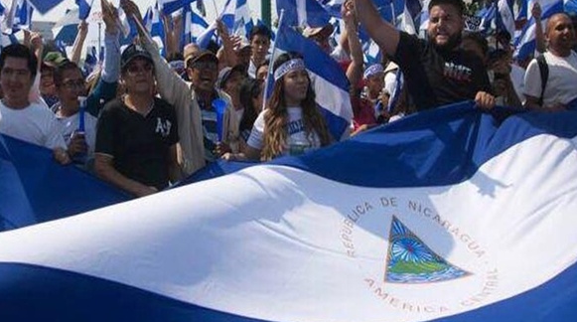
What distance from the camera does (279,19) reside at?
603 centimetres

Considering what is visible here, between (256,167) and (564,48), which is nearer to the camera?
(256,167)

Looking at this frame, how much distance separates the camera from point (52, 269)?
3.40 meters

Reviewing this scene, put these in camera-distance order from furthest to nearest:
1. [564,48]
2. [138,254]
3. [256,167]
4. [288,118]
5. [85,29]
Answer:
1. [85,29]
2. [564,48]
3. [288,118]
4. [256,167]
5. [138,254]

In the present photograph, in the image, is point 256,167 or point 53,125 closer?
point 256,167

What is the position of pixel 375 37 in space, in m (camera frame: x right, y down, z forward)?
(0.51, -0.73, 4.80)

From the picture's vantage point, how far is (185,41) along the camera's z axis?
40.4 ft

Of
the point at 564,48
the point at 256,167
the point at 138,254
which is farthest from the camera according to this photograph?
the point at 564,48

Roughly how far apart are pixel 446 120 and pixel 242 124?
228 cm

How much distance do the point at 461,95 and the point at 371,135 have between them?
2.41 feet

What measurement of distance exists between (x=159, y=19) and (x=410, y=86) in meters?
10.6

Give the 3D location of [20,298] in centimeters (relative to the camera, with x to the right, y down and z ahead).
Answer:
(-106, 54, 329)

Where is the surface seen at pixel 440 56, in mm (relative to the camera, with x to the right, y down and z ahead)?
(925, -638, 4961)

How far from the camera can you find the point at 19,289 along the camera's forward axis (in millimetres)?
3296

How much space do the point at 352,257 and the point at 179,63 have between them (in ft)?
13.8

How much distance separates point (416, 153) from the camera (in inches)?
176

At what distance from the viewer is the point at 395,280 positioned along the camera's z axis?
3.64 metres

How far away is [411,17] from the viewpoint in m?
9.44

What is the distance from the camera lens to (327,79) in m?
5.62

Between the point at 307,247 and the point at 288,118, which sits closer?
the point at 307,247

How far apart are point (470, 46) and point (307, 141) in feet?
5.41

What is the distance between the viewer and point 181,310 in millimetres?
3419

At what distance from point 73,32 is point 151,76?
14.5 m
